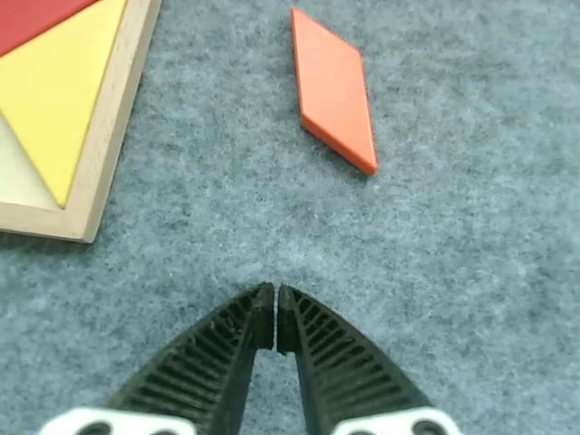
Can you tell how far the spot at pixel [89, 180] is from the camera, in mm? About 147 millimetres
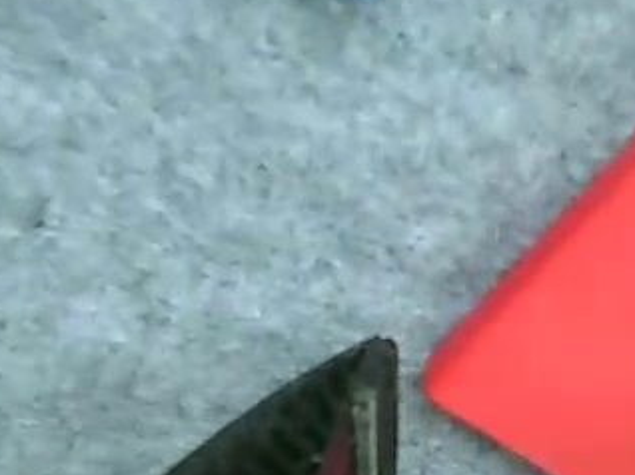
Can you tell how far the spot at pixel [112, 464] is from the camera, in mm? About 139 millimetres
